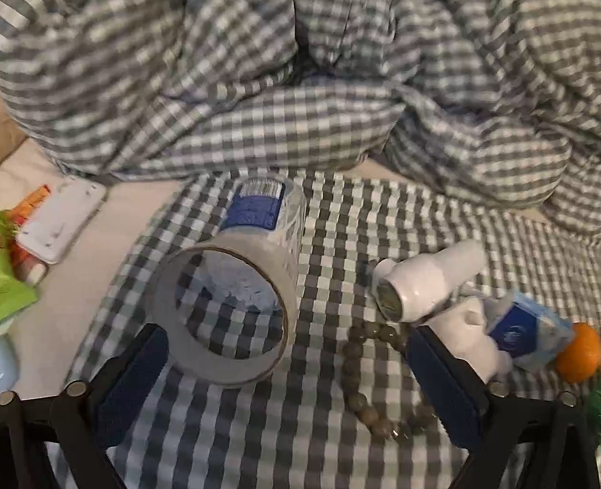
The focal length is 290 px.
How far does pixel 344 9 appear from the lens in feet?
0.712

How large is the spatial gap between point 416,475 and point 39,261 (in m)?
0.351

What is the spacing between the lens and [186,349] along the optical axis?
6.79 inches

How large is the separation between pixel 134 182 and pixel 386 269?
269 mm

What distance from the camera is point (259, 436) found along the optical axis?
143mm

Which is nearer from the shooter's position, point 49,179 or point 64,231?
point 64,231

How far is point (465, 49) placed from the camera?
213 millimetres

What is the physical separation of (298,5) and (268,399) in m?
0.318

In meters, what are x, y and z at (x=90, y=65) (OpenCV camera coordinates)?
(-0.147, -0.128, 0.139)

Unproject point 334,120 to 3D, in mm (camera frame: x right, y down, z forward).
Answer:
(32, -113, 252)

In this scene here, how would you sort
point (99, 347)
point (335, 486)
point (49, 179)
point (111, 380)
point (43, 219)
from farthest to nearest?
point (49, 179), point (43, 219), point (99, 347), point (335, 486), point (111, 380)

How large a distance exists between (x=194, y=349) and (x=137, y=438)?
0.072 metres

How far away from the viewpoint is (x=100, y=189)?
10.18 inches

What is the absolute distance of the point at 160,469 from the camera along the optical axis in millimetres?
118

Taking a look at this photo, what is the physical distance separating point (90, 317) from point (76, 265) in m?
0.064

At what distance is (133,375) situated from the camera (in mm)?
76

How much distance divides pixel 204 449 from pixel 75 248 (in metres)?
0.217

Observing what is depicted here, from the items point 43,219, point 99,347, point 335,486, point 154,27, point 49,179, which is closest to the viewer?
point 335,486

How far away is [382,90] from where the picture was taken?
254 mm

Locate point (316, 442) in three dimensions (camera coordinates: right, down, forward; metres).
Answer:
(0.011, 0.116, 0.145)

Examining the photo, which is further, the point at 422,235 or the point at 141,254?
the point at 422,235

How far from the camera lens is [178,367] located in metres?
0.163

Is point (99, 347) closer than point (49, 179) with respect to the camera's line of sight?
Yes
